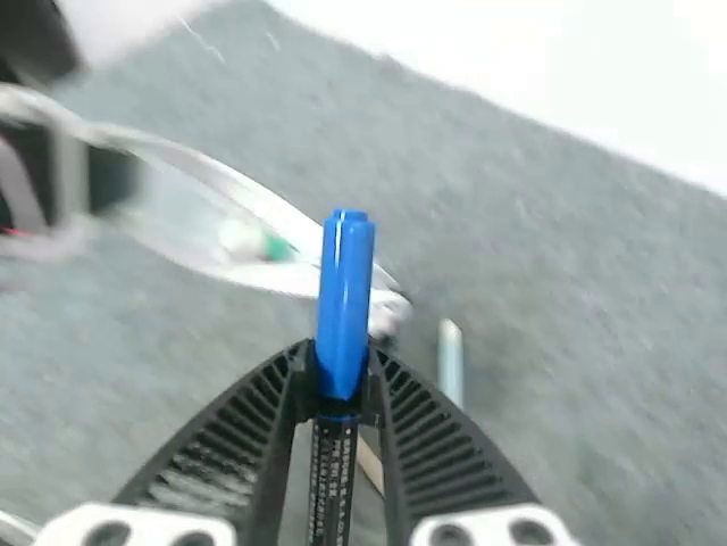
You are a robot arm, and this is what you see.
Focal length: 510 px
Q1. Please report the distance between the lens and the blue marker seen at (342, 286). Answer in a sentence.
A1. It's 12.2 centimeters away.

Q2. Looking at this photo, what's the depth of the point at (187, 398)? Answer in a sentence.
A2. The depth is 38.1 centimeters.

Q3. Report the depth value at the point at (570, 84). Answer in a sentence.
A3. I'd say 53.5 centimeters.

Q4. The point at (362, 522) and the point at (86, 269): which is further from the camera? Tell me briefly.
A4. Farther: the point at (86, 269)

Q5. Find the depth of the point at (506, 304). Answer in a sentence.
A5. I'd say 43.3 centimeters.

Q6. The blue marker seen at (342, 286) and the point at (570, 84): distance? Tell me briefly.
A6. Just about 50.6 centimeters.

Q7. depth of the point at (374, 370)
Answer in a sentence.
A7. The point at (374, 370) sits about 12.1 centimeters away.

